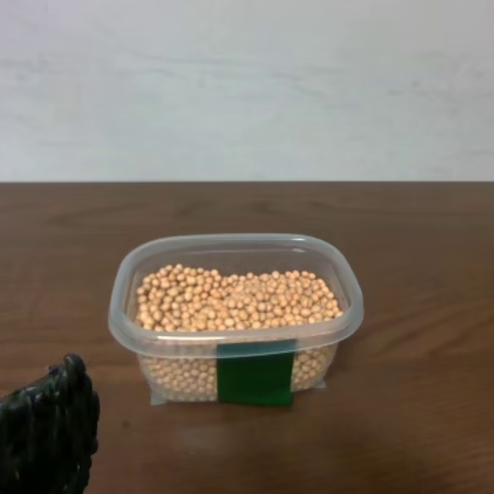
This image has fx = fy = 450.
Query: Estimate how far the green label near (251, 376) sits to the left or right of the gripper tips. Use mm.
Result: left by 35 mm
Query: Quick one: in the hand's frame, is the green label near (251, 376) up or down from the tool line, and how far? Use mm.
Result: down by 116 mm
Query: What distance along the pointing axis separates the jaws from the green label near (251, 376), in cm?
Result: 14.2 cm
